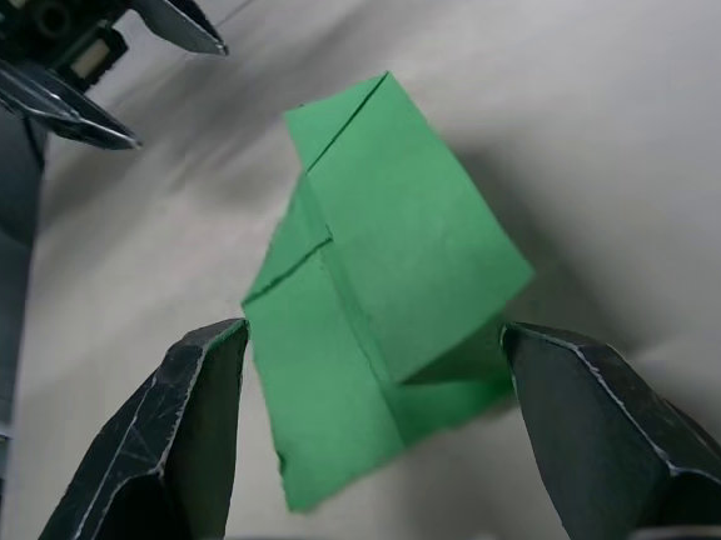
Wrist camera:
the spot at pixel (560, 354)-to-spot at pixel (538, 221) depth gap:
4.6 cm
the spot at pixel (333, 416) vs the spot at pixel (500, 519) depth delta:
3.4 cm
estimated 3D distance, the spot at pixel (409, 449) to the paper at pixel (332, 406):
2.6 cm
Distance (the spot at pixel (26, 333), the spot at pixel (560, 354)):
25.5 cm
